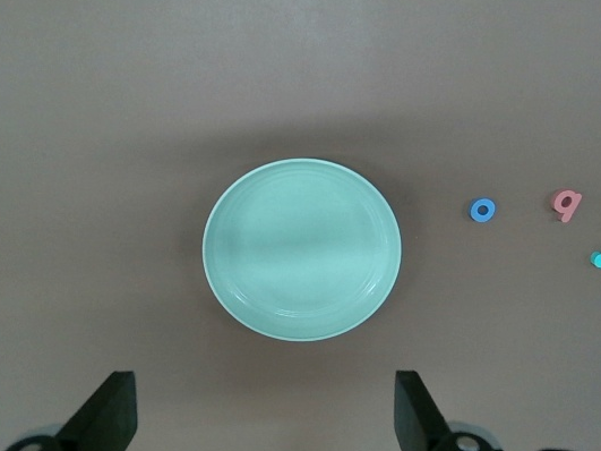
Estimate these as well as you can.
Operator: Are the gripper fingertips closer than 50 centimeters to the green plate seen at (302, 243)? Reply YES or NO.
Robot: YES
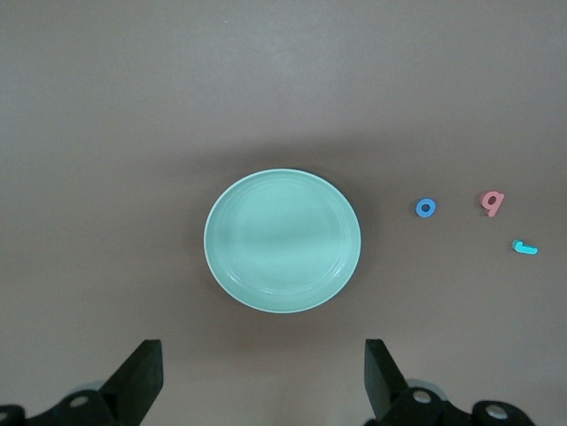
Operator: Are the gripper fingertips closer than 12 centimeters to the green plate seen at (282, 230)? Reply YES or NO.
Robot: NO
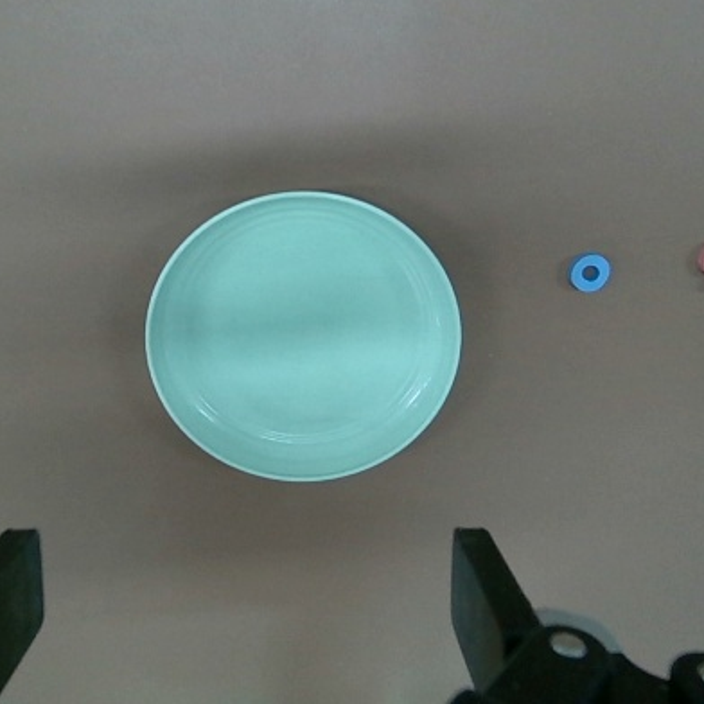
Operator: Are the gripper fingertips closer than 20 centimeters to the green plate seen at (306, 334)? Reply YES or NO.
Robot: NO
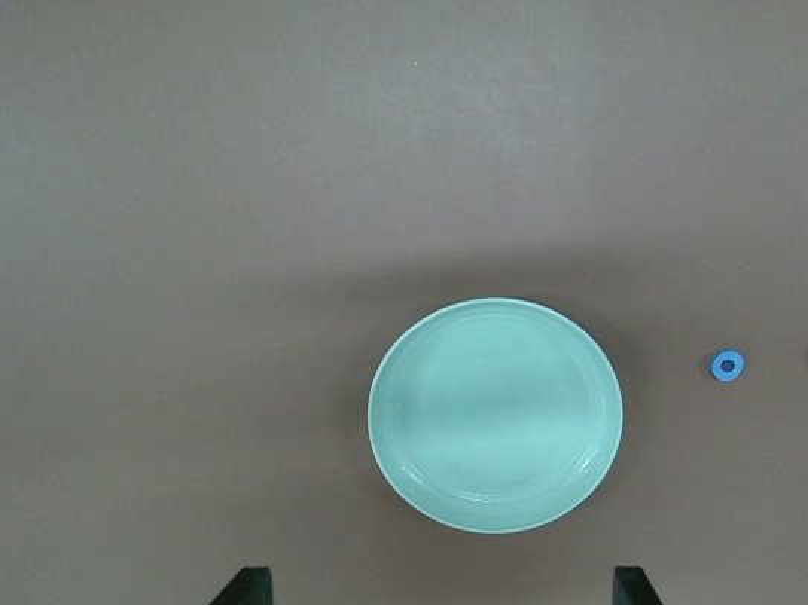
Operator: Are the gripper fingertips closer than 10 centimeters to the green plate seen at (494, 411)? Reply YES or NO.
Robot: NO
